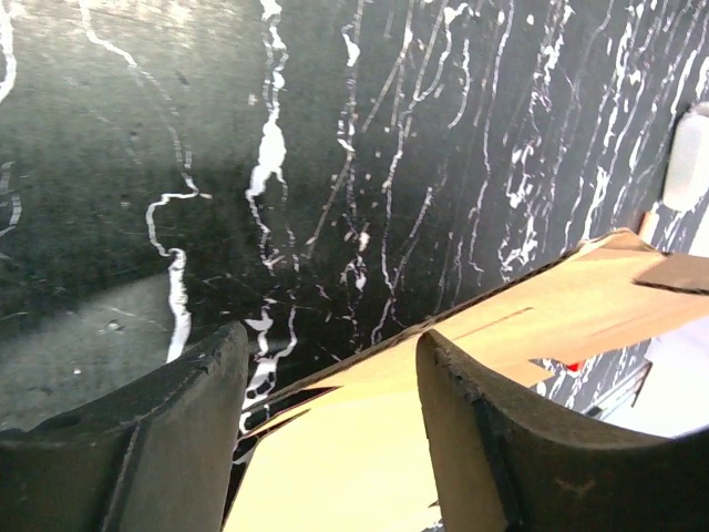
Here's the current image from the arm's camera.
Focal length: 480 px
**Tell me: the spot at (400, 238) or the spot at (557, 182), which is nearer the camera? Tell me briefly.**
Should be the spot at (400, 238).

**Estimate depth: the spot at (646, 384). Answer in a sentence.**
The camera is 82.3 cm from the spot at (646, 384).

**Checking: how far is the spot at (221, 384) from my camera right now? Tell me briefly.**
Depth: 11.1 cm.

**Is the separation between the spot at (267, 171) and the camera under 30 cm?**
Yep.

